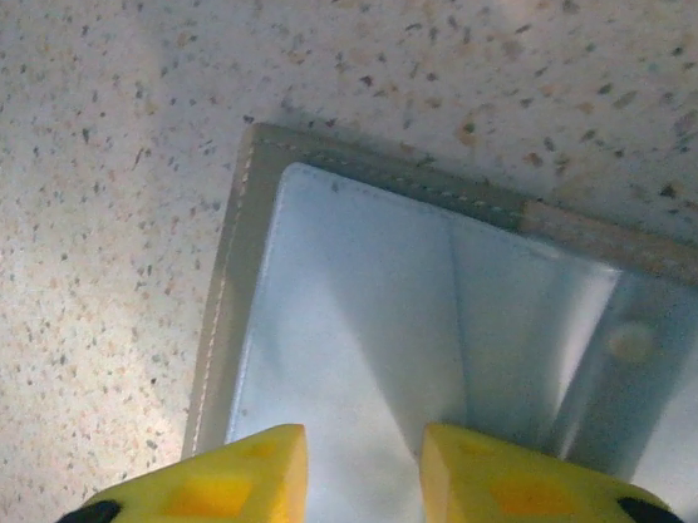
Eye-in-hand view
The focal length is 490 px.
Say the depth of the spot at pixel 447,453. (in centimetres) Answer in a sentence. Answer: From where the picture was taken, the spot at pixel 447,453 is about 7.6cm away.
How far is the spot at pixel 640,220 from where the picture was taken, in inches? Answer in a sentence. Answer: The estimated depth of the spot at pixel 640,220 from the camera is 2.9in.
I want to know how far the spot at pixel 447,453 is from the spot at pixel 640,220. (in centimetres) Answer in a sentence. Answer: Measured in 3D, the distance from the spot at pixel 447,453 to the spot at pixel 640,220 is 4.7cm.
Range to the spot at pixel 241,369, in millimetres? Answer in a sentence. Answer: The range from the camera to the spot at pixel 241,369 is 118mm.
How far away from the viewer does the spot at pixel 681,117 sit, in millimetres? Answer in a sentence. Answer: The camera sees the spot at pixel 681,117 at a depth of 70mm.
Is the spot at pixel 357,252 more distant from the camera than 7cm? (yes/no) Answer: Yes.
